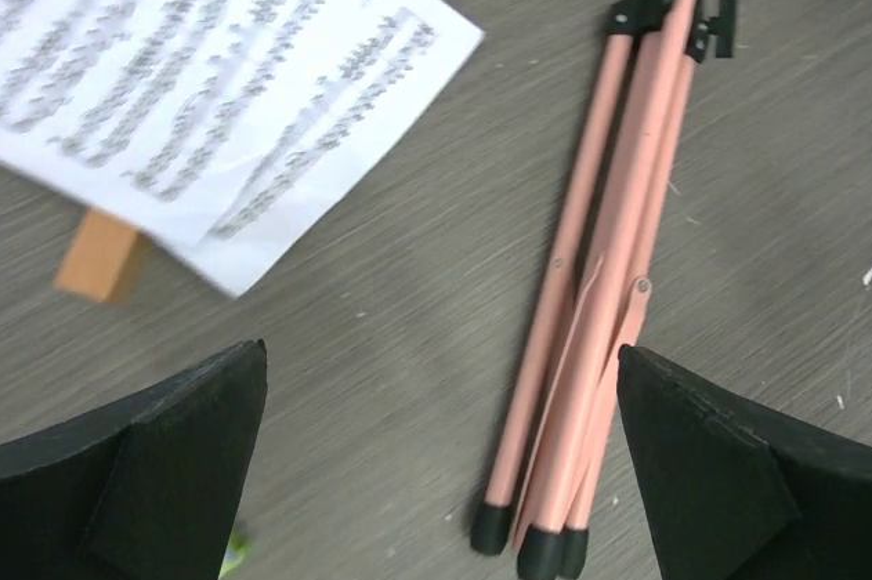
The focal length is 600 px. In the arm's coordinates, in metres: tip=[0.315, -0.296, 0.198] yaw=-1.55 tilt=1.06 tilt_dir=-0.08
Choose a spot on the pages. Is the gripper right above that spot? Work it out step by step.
Pages: pixel (141, 87)
Spot straight below the gripper: (387, 374)
Gap right in the picture ≈ -0.133 m
Gap up in the picture ≈ 0.149 m
Picture right, in the arm's axes = (cos(yaw), sin(yaw)) = (cos(-1.55), sin(-1.55)) = (0.021, -1.000)
Picture up, in the arm's axes = (-sin(yaw), cos(yaw)) = (1.000, 0.021)
Move = gap right × picture right + gap up × picture up = -0.133 × (0.021, -1.000) + 0.149 × (1.000, 0.021) = (0.146, 0.136) m
Goal = tip + move = (0.315, -0.296) + (0.146, 0.136) = (0.461, -0.160) m
Distance to move = √(0.146² + 0.136²) = 0.200 m
Lined up (within 0.02 m)? 0.200 ≥ 0.02, so no
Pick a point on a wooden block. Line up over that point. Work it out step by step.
Wooden block: pixel (102, 257)
Spot straight below the gripper: (387, 374)
Gap right in the picture ≈ -0.139 m
Gap up in the picture ≈ 0.054 m
Picture right, in the arm's axes = (cos(yaw), sin(yaw)) = (cos(-1.55), sin(-1.55)) = (0.021, -1.000)
Picture up, in the arm's axes = (-sin(yaw), cos(yaw)) = (1.000, 0.021)
Move = gap right × picture right + gap up × picture up = -0.139 × (0.021, -1.000) + 0.054 × (1.000, 0.021) = (0.051, 0.140) m
Goal = tip + move = (0.315, -0.296) + (0.051, 0.140) = (0.366, -0.156) m
Distance to move = √(0.051² + 0.140²) = 0.149 m
Lined up before moving (within 0.02 m)? 0.149 ≥ 0.02, so no
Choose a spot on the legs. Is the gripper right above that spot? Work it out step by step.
Legs: pixel (597, 296)
Spot straight below the gripper: (387, 374)
Gap right in the picture ≈ 0.100 m
Gap up in the picture ≈ 0.037 m
Picture right, in the arm's axes = (cos(yaw), sin(yaw)) = (cos(-1.55), sin(-1.55)) = (0.021, -1.000)
Picture up, in the arm's axes = (-sin(yaw), cos(yaw)) = (1.000, 0.021)
Move = gap right × picture right + gap up × picture up = 0.100 × (0.021, -1.000) + 0.037 × (1.000, 0.021) = (0.039, -0.099) m
Goal = tip + move = (0.315, -0.296) + (0.039, -0.099) = (0.354, -0.395) m
Distance to move = √(0.039² + (-0.099)²) = 0.106 m
Lined up (within 0.02 m)? 0.106 ≥ 0.02, so no
